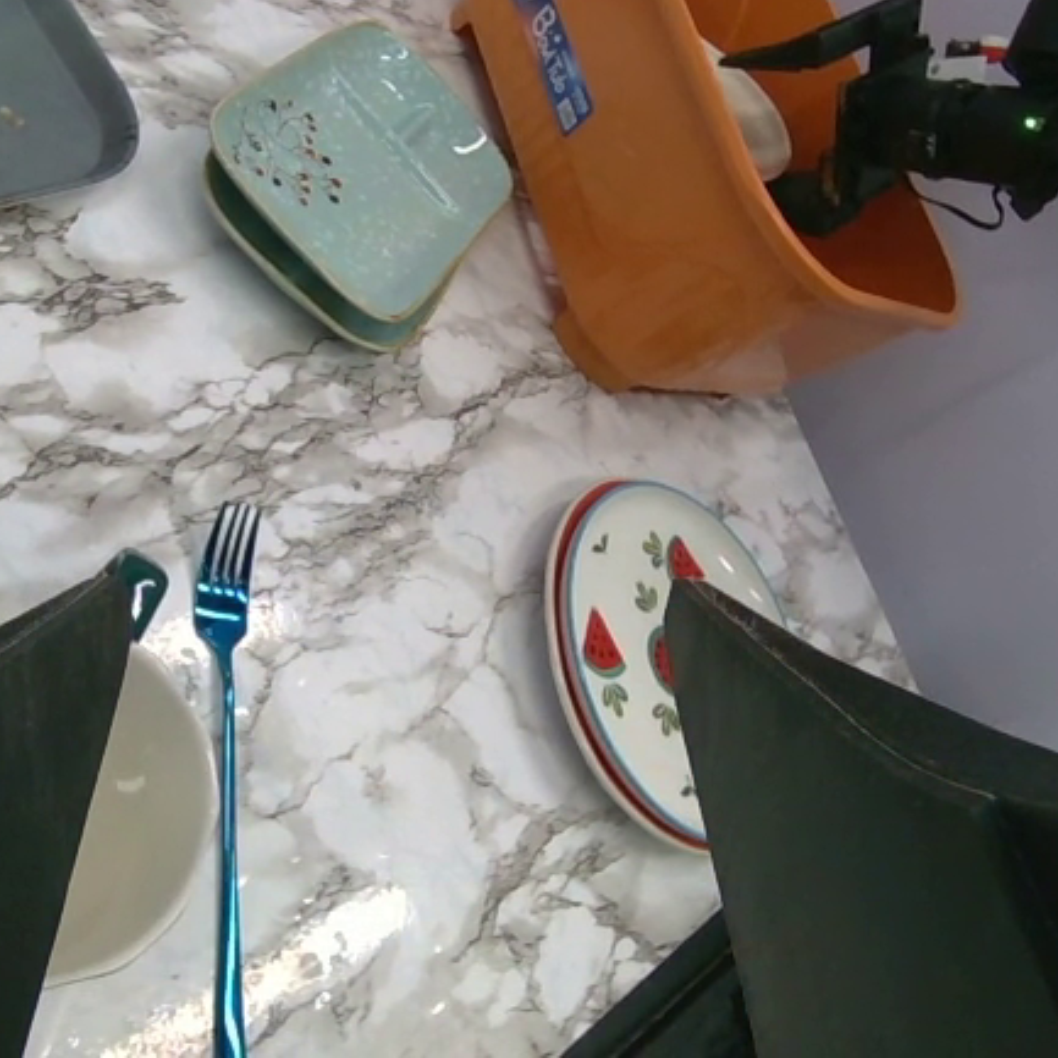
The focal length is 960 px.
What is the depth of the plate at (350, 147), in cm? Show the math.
Real size ≈ 13.6 cm
Edge pixels: (274, 66), (458, 258)
Apparent size = √((458 − 274)² + (258 − 66)²) = 266 px
Distance = focal length × real size ÷ apparent size = 960 × 13.6 ÷ 266 = 49.1 cm
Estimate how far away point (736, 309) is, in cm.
54.3
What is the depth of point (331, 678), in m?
0.417
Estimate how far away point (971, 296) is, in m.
0.738
